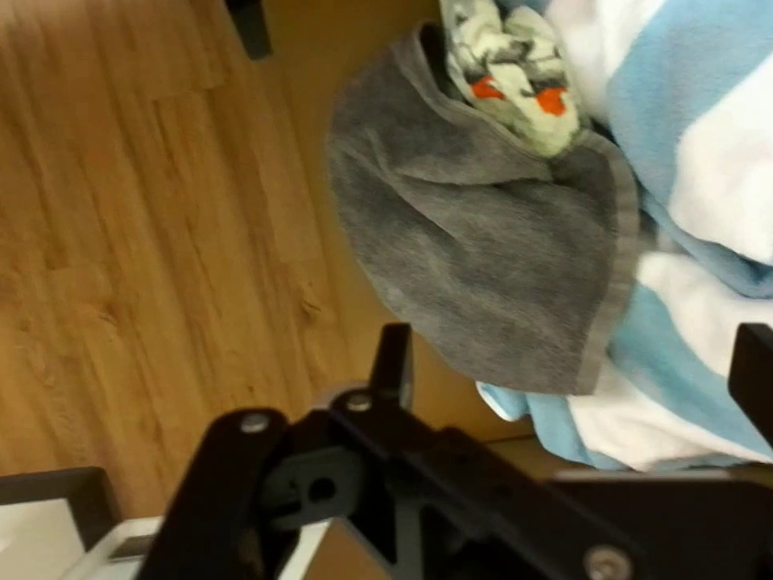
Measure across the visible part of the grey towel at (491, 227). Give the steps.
Real size ≈ 31.7 cm
Edge pixels: (331, 122), (622, 314)
Size in the image = √((622 - 331)² + (314 - 122)²) = 349 px
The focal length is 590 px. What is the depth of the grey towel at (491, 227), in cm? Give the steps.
Depth = focal length × real size / size in the image = 590 × 31.7 / 349 = 53.6 cm
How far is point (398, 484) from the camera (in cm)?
9.4
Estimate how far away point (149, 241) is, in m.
1.18
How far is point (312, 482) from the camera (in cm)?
11.3
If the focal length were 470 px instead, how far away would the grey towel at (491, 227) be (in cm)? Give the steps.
Depth = focal length × real size / size in the image = 470 × 31.7 / 349 = 42.7 cm
